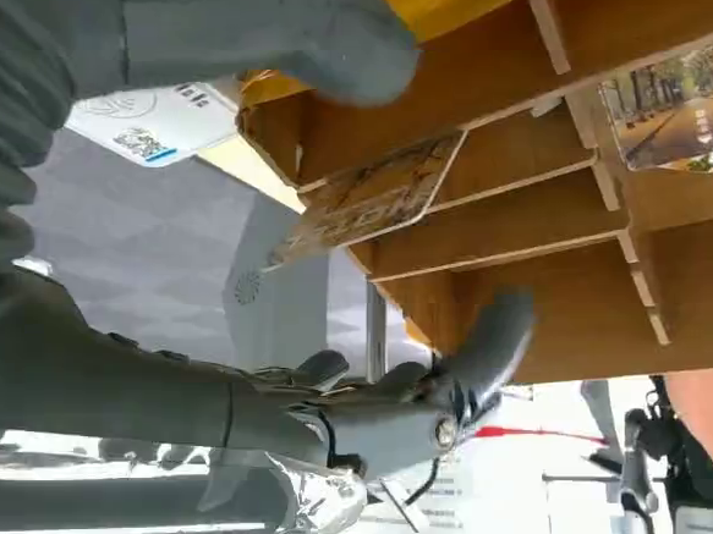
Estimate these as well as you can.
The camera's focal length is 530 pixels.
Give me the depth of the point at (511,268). 10.0 in
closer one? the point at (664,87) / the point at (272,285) the point at (664,87)
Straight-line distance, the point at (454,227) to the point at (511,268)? 2.8 in
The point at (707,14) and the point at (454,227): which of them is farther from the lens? the point at (454,227)
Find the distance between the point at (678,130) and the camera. 6.9 in
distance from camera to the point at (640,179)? 7.8 in
